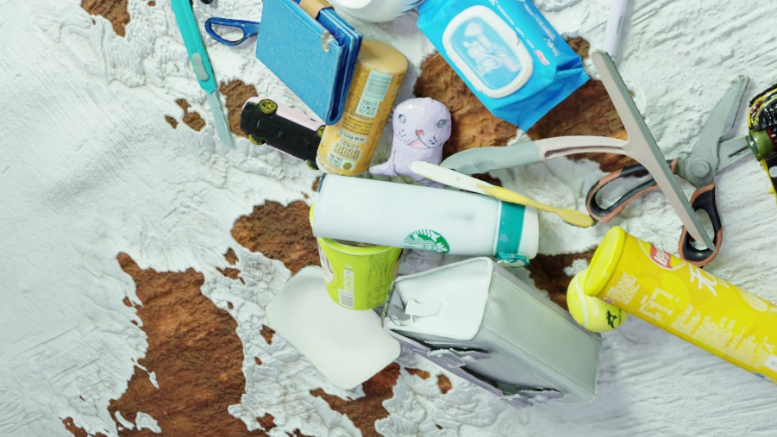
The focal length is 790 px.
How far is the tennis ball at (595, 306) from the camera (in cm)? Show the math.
Opposite edges: (571, 279), (617, 327)
Real span across the line of sight ≈ 6.7 cm
Span in the image = √((617 − 571)² + (327 − 279)²) = 66 px
Distance = focal length × real span / span in the image = 790 × 6.7 / 66 = 80.2 cm
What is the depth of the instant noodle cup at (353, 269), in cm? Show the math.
Opposite edges: (318, 251), (401, 251)
Real span across the line of sight ≈ 9.3 cm
Span in the image = 401 − 318 = 83 px
Distance = focal length × real span / span in the image = 790 × 9.3 / 83 = 88.5 cm
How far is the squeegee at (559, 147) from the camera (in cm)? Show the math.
Opposite edges: (443, 161), (717, 249)
Real span across the line of sight ≈ 26.9 cm
Span in the image = √((717 − 443)² + (249 − 161)²) = 288 px
Distance = focal length × real span / span in the image = 790 × 26.9 / 288 = 73.8 cm
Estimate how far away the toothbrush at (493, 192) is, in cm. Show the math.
Opposite edges: (409, 164), (594, 223)
Real span across the line of sight ≈ 19.1 cm
Span in the image = √((594 − 409)² + (223 − 164)²) = 194 px
Distance = focal length × real span / span in the image = 790 × 19.1 / 194 = 77.8 cm
